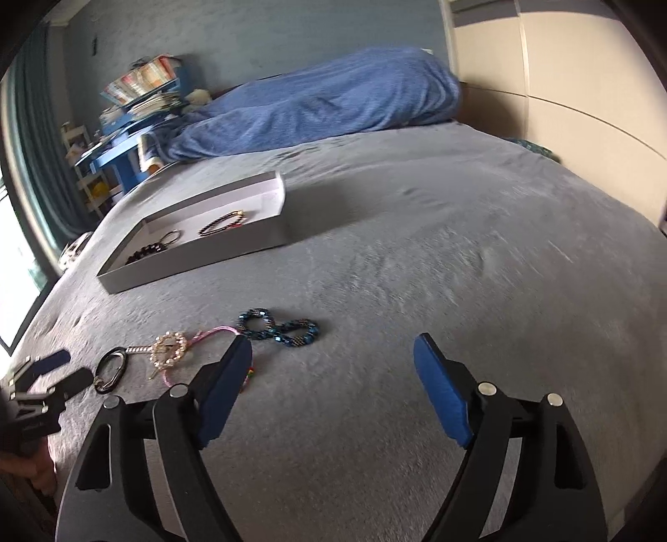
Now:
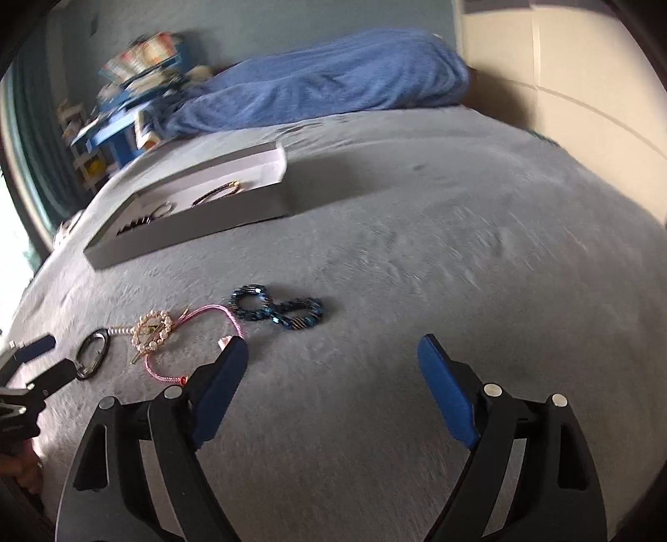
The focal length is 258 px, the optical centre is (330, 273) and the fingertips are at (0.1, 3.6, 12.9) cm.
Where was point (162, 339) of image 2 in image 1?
[179, 356]
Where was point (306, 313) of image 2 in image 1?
[304, 332]
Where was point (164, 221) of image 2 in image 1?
[173, 250]
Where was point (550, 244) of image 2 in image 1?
[531, 258]
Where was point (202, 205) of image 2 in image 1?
[208, 235]
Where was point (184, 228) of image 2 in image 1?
[193, 256]
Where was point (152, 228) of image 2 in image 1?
[162, 256]
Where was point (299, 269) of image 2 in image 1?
[298, 295]
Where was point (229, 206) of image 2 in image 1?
[233, 236]
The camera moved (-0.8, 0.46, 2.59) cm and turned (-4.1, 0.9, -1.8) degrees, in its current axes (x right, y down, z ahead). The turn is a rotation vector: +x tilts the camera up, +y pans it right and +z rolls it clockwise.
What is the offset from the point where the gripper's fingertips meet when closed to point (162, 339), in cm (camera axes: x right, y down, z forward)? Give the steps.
Same point in image 1: (179, 356)
Lens distortion: too large to triangulate
Depth ≈ 15.3 cm
Right of the camera ≈ -12.1 cm
Down from the camera ≈ 4.7 cm
Offset = (right, down, depth) - fingertips = (-12.1, 4.7, 15.3) - (0.1, 3.6, 12.9) = (-12.2, 1.1, 2.4) cm
Between the fingers? no
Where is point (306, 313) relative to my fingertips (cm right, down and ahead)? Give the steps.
Same point in image 1: (304, 332)
Lens distortion: small
Corrected for the turn = (304, 332) rotated by (4.1, -0.9, 1.8) degrees = (299, 312)
Parallax in x = 299 - 306 = -7 px, too small to triangulate
Depth ≈ 16.4 cm
Right of the camera = (x - centre x) · depth / focal length = (306 - 330) · 16.4 / 258 = -1.5 cm
Down from the camera = (y - centre y) · depth / focal length = (313 - 273) · 16.4 / 258 = 2.5 cm
Offset = (right, down, depth) - fingertips = (-1.5, 2.5, 16.4) - (0.1, 3.6, 12.9) = (-1.6, -1.1, 3.5) cm
Between the fingers? no
